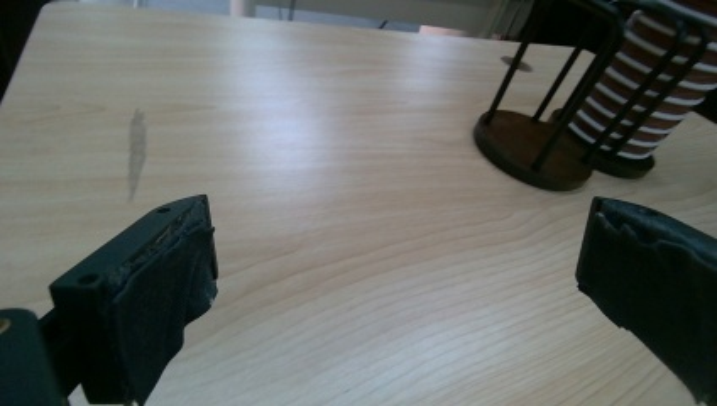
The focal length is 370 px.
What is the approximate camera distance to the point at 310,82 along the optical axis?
1.132 ft

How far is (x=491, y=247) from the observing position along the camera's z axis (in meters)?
0.236

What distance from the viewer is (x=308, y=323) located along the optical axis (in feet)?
0.565

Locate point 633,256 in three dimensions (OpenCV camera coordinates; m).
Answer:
(0.056, 0.011, 0.074)

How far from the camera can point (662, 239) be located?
69 mm

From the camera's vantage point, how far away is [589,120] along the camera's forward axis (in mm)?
341

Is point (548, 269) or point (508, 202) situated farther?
point (508, 202)

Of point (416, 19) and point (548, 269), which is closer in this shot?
point (548, 269)

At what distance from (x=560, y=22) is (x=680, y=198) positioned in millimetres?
1414

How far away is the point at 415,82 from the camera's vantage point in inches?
15.71

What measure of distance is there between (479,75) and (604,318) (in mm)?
333

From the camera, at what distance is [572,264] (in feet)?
0.794

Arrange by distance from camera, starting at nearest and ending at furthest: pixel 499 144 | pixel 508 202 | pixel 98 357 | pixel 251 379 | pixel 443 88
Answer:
pixel 98 357
pixel 251 379
pixel 508 202
pixel 499 144
pixel 443 88

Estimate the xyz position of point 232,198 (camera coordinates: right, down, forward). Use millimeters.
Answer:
(-75, -3, 218)

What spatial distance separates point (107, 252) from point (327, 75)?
33.0 centimetres

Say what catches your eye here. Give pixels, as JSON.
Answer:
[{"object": "empty wire holder", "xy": [541, 127]}]

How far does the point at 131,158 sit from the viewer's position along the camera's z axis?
0.734 ft

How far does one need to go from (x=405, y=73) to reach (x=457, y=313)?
29.5 cm
